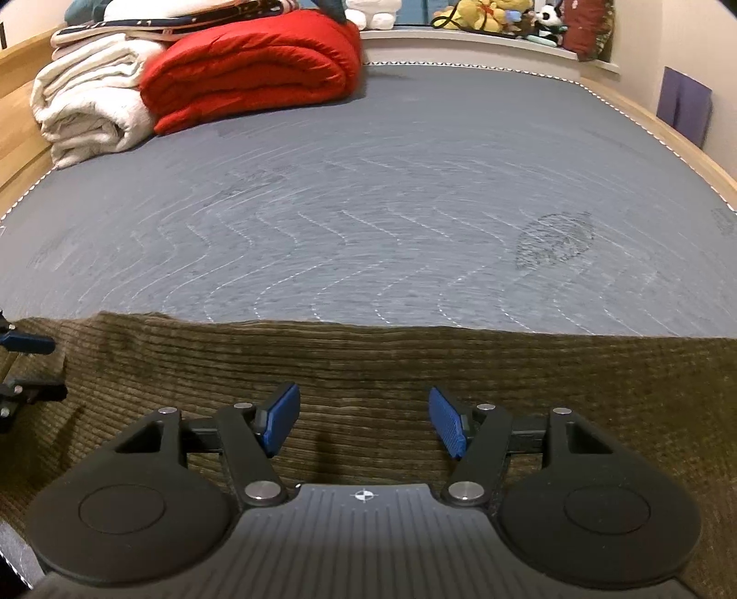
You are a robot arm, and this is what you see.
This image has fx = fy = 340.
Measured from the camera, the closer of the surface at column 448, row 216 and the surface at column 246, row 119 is the surface at column 448, row 216.
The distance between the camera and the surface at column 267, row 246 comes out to 36 cm.
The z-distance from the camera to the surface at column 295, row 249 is 35 cm.
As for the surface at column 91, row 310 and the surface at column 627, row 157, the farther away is the surface at column 627, row 157.
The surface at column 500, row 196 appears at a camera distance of 40 cm.
